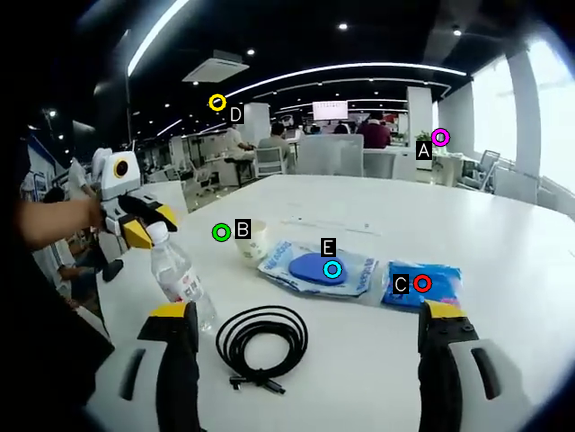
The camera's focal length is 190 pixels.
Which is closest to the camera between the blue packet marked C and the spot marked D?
the blue packet marked C
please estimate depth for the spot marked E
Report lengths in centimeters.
34.6 centimeters
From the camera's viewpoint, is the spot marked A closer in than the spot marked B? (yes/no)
no
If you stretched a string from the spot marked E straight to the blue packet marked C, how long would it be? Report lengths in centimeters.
16.8 centimeters
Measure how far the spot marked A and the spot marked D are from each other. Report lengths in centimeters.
657.1 centimeters
